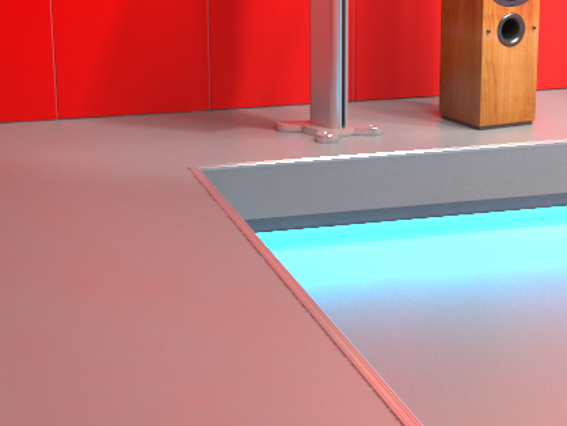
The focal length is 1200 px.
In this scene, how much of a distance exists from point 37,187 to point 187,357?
1.19 m

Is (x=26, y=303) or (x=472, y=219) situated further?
(x=472, y=219)

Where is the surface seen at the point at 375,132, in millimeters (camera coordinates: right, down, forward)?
(271, -240, 3560)

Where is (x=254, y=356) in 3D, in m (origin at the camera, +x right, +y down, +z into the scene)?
(-0.05, 0.23, 1.95)

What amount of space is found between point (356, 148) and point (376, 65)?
76cm

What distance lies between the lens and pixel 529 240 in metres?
3.38

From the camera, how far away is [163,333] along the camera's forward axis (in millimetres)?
2052

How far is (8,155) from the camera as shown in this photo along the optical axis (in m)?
3.36

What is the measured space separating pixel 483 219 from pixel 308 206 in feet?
2.00

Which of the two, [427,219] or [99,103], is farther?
[99,103]

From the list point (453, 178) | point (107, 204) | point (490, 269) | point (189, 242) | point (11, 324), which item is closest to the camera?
point (11, 324)

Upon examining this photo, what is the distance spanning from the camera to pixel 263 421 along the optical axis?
67.8 inches

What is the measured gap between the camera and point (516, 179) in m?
3.44

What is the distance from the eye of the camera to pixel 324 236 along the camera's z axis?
11.3ft

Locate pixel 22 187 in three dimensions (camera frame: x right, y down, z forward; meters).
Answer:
(-0.65, -0.06, 3.01)

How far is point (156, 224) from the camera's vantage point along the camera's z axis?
268cm

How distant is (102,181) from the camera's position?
307 centimetres

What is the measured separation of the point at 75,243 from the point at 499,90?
158cm

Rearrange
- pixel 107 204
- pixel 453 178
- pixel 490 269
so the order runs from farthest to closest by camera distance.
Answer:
pixel 453 178 > pixel 490 269 > pixel 107 204

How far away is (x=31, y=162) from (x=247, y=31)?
977mm

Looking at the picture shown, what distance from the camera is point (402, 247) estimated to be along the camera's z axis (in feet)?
10.9

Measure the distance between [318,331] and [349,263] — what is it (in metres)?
1.16

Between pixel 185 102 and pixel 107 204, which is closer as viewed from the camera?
pixel 107 204
